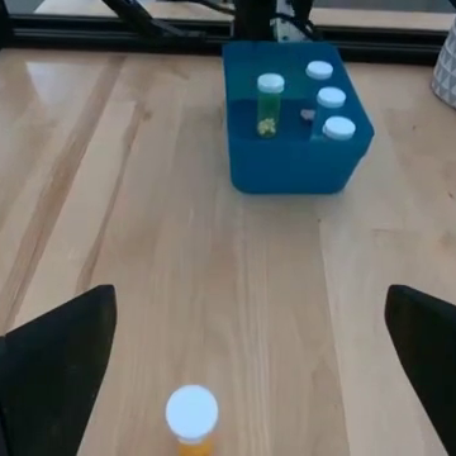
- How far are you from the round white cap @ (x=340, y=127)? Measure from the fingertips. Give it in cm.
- 28.6 centimeters
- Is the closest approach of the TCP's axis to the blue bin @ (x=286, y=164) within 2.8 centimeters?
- no
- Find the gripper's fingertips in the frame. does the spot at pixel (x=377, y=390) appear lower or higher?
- lower
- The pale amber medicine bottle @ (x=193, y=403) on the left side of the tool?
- yes
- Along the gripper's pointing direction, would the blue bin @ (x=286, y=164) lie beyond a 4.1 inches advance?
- yes
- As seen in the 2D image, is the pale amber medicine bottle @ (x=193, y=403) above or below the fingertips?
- below
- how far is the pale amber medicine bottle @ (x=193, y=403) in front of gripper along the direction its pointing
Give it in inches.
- 2.5 inches
